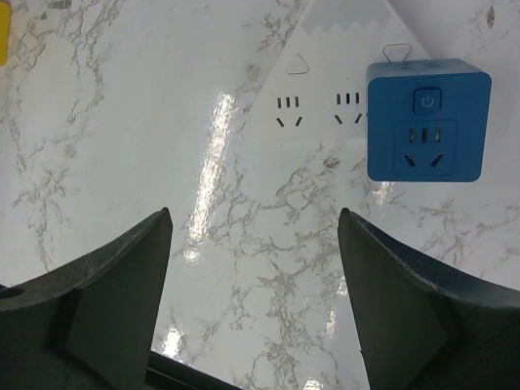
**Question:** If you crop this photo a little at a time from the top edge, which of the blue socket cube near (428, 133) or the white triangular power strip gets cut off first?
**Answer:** the white triangular power strip

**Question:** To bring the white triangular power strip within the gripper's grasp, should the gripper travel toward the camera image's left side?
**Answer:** no

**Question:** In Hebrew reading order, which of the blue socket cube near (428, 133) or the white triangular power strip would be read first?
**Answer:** the blue socket cube

